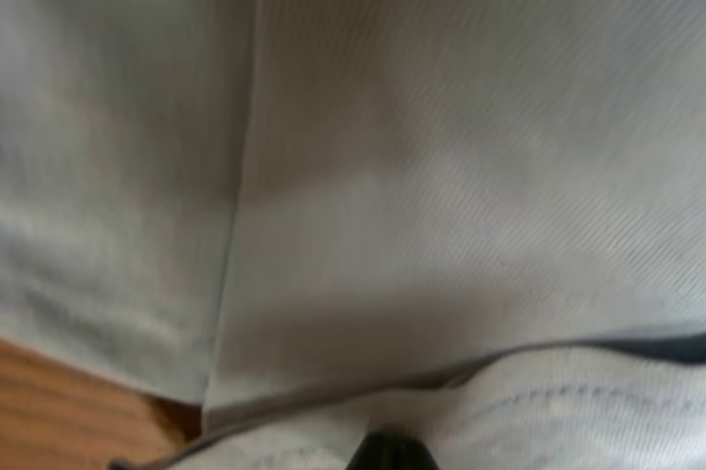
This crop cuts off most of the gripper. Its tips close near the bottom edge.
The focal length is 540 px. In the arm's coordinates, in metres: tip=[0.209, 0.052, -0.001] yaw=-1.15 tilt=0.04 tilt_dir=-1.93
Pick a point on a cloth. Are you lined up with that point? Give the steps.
Cloth: at (317, 193)
Where the gripper would land: (392, 447)
Offset right in the image: about -0.011 m
Offset up in the image: about 0.050 m
Image right, in the arm's axes = (cos(yaw), sin(yaw)) = (cos(-1.15), sin(-1.15)) = (0.408, -0.913)
Image up, in the arm's axes = (-sin(yaw), cos(yaw)) = (0.913, 0.408)
Move = offset right * image right + offset up * image up = -0.011 * (0.408, -0.913) + 0.050 * (0.913, 0.408) = (0.041, 0.030) m
Goal = tip + move = (0.209, 0.052) + (0.041, 0.030) = (0.250, 0.082) m
Distance to move = sqrt(0.041^2 + 0.030^2) = 0.051 m
Lined up (within 0.02 m)? 0.051 >= 0.02, so no
